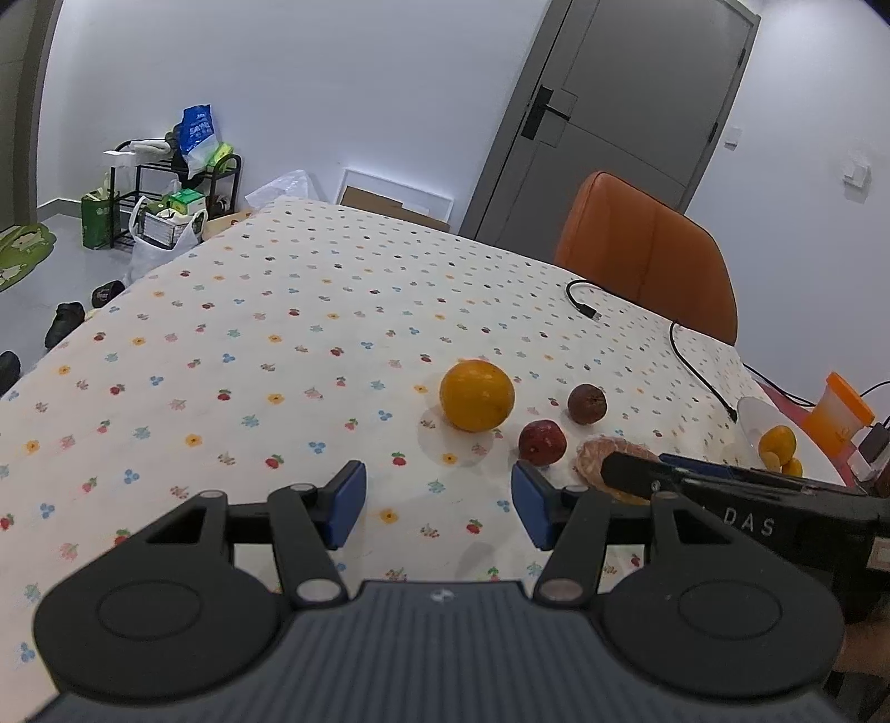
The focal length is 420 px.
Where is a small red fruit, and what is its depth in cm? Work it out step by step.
Position in the image: (543, 442)
Opposite edges: (518, 443), (567, 443)
Size in pixels = 567 - 518 = 49 px
Real size ≈ 2.6 cm
Depth = focal length × real size / size in pixels = 420 × 2.6 / 49 = 22.3 cm
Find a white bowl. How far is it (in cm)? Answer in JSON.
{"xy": [751, 415], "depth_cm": 30.9}
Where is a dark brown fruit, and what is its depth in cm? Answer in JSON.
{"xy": [587, 404], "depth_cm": 25.1}
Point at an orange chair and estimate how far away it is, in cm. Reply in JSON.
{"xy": [646, 251], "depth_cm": 65.0}
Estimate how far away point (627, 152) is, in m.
1.406
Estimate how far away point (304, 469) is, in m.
0.165
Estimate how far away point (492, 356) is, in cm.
28.9
